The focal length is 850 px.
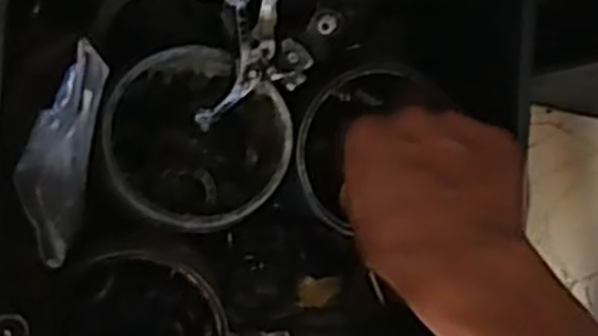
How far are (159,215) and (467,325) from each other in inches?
6.65

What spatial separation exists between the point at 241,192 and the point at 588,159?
30.9 cm

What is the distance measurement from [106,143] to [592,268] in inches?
15.92

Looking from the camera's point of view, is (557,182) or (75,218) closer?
(75,218)

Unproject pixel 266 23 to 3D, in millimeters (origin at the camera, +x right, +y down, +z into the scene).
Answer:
(-18, -79, 469)

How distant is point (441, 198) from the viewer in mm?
401

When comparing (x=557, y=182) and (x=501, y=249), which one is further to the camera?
(x=557, y=182)

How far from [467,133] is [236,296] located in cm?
22.7

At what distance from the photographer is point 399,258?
405mm

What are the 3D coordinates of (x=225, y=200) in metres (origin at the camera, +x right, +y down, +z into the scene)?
(-0.043, 0.019, 0.489)

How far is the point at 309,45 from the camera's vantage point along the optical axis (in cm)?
46.1

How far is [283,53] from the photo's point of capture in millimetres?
462

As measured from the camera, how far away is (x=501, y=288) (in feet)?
1.242

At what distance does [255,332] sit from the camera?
0.597 metres

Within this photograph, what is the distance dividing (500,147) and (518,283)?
7.6 centimetres

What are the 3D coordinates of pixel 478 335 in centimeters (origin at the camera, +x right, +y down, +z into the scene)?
(7.7, 7.2, 37.4)

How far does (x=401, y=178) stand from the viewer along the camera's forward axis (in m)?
0.412

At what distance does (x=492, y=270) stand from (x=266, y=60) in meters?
0.165

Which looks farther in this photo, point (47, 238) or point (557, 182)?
point (557, 182)

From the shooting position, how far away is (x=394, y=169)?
41.5cm

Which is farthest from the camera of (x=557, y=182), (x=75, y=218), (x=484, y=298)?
(x=557, y=182)

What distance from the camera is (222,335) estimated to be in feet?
1.485

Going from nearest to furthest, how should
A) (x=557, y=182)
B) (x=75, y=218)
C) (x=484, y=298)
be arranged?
(x=484, y=298)
(x=75, y=218)
(x=557, y=182)
